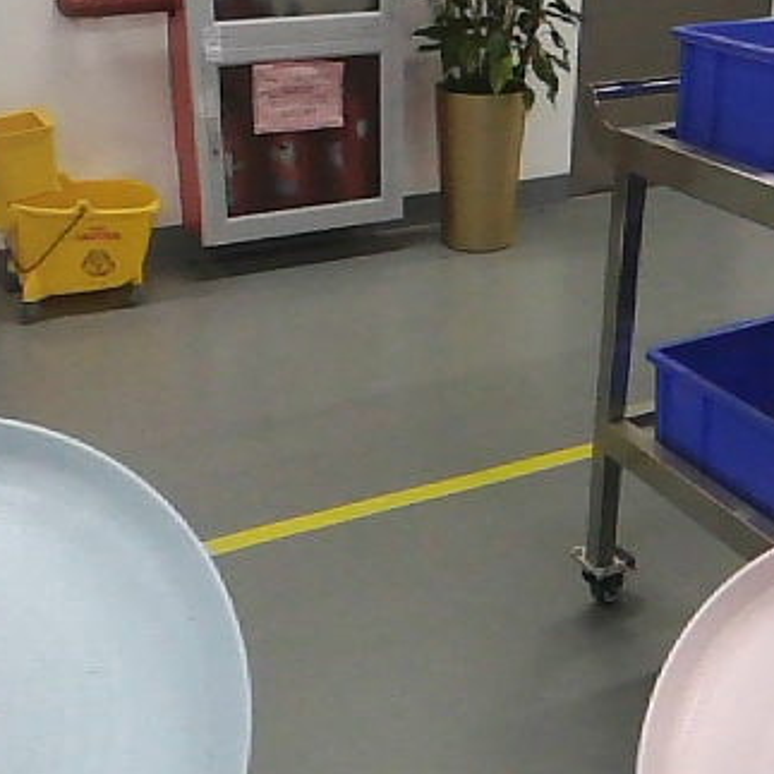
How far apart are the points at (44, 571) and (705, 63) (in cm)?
153.0
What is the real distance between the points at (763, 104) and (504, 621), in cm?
102.1
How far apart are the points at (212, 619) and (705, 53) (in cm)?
154.0
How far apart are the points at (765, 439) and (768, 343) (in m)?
0.353
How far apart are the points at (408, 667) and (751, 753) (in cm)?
167.4
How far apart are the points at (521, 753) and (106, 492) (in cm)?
160.3
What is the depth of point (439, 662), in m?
2.010
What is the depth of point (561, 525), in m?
2.483
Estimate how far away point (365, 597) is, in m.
2.225
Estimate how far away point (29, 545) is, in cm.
36.3
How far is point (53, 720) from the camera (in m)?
0.346
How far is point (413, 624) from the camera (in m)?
2.125
